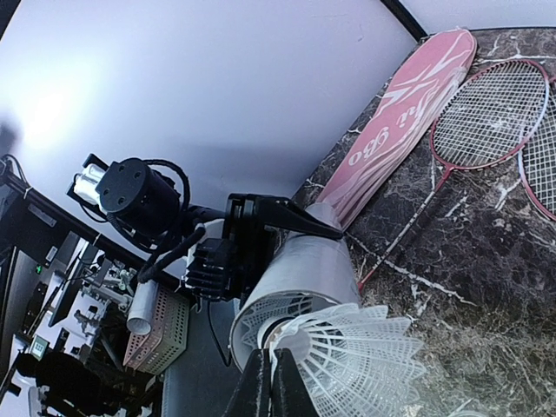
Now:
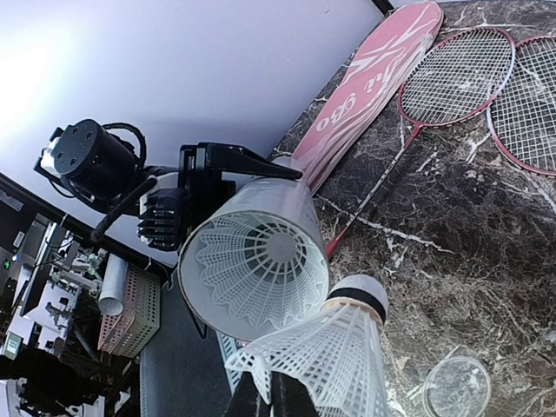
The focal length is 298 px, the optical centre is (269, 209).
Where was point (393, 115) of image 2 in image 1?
[424, 154]
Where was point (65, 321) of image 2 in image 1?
[93, 329]
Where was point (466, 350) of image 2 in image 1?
[477, 404]
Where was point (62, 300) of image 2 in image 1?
[91, 308]
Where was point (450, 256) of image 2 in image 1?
[472, 308]
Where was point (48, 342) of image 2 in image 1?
[74, 348]
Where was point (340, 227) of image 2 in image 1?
[367, 268]
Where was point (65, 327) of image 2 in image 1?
[92, 335]
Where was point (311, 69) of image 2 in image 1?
[345, 99]
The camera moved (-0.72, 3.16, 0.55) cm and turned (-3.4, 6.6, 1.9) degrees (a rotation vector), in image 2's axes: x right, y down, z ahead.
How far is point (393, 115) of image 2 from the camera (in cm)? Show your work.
In image 1: (424, 154)
Lens distortion: too large to triangulate
Depth by eye ≈ 45.0 cm
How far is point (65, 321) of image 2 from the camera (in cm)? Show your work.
In image 1: (93, 329)
Lens distortion: too large to triangulate
Depth by eye ≈ 283.6 cm
